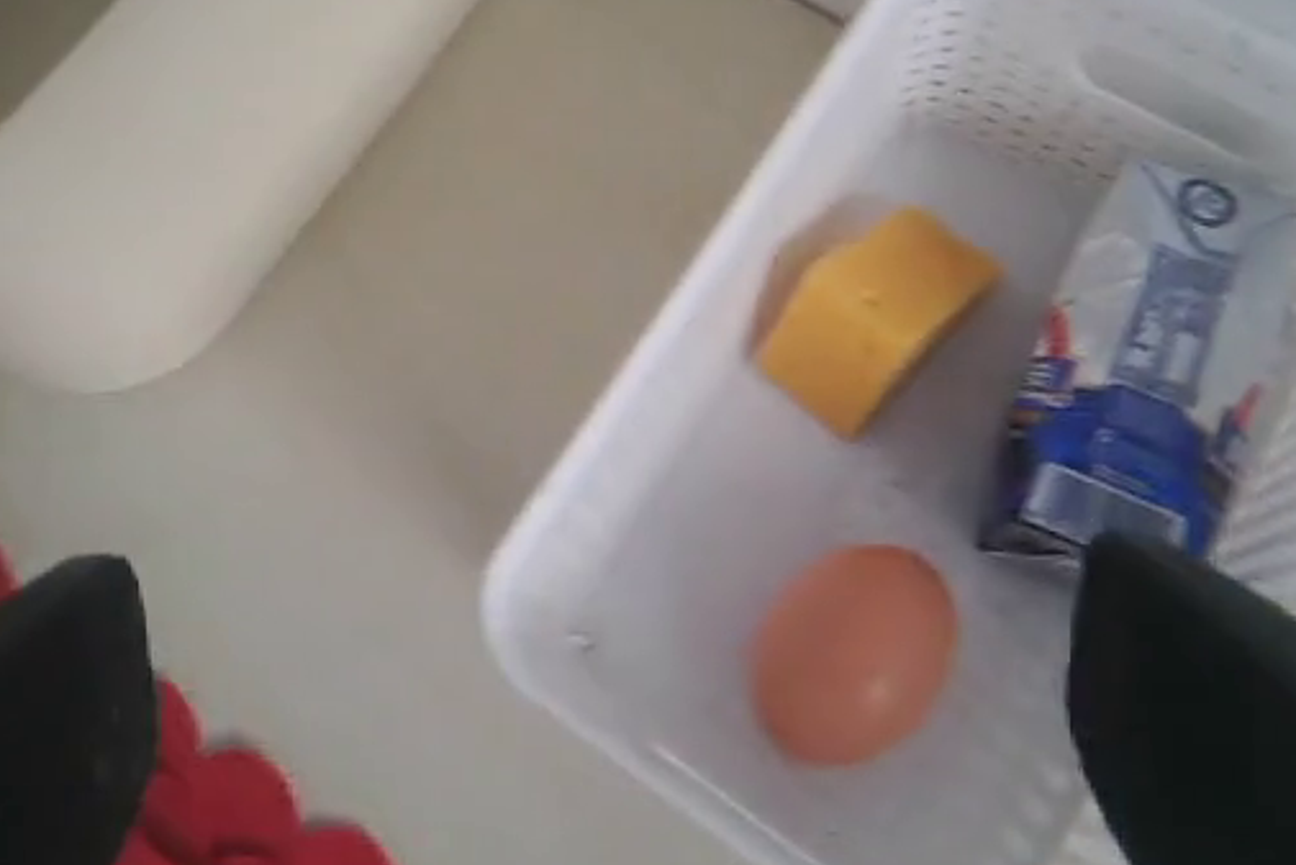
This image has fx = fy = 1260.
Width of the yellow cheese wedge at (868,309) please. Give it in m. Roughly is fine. about 0.03 m
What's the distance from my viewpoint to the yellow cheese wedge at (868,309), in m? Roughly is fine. about 0.31 m
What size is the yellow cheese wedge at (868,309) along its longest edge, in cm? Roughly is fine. about 7 cm
